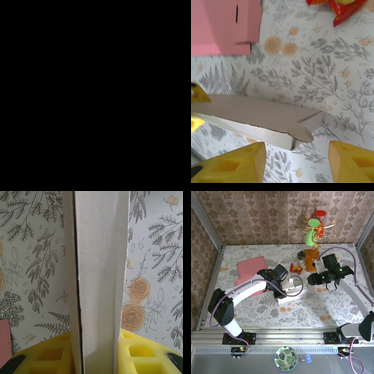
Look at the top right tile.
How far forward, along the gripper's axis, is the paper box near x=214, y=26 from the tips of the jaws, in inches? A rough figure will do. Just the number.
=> 12
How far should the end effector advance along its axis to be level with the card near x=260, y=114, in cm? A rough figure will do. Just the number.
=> 8
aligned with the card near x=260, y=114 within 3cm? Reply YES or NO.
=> NO
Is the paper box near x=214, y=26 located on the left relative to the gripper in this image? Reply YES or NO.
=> YES
